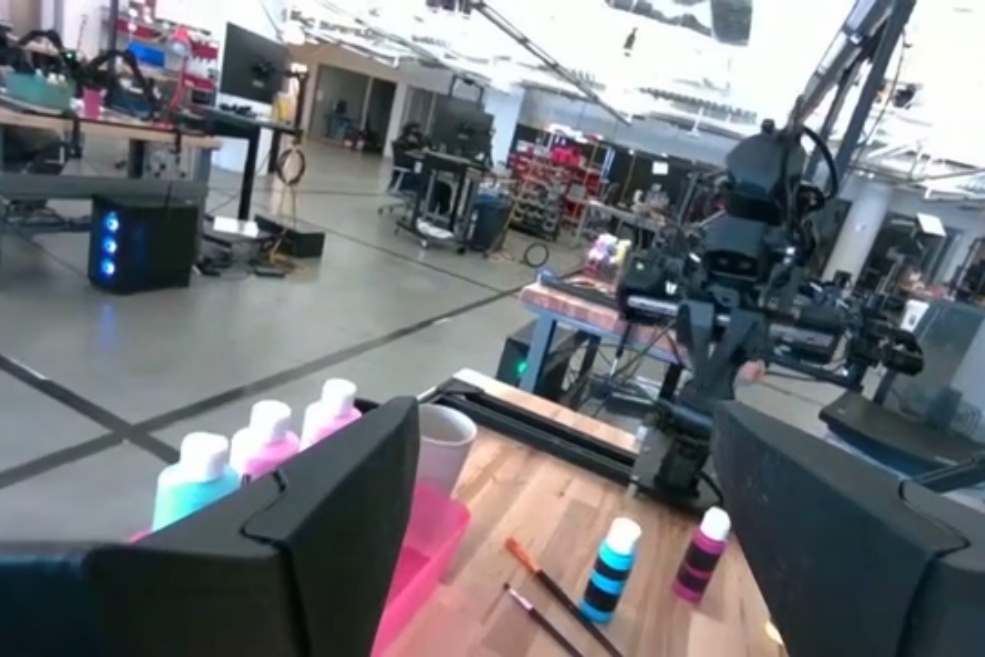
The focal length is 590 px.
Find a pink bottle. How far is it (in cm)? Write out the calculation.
Location: (332, 411)
Edge pixels: (303, 423), (356, 390)
Apparent span = sqrt((356 - 303)^2 + (423 - 390)^2) = 62 px
Real span: about 5.3 cm
Depth = focal length * real span / apparent span = 590 * 5.3 / 62 = 50.4 cm
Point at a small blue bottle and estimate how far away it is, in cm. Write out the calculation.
Location: (621, 546)
Edge pixels: (594, 621), (628, 519)
Apparent span = sqrt((628 - 594)^2 + (621 - 519)^2) = 108 px
Real span: about 10.6 cm
Depth = focal length * real span / apparent span = 590 * 10.6 / 108 = 57.9 cm
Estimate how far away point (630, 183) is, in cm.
541.3
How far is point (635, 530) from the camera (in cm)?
55.2
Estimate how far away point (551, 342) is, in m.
2.069
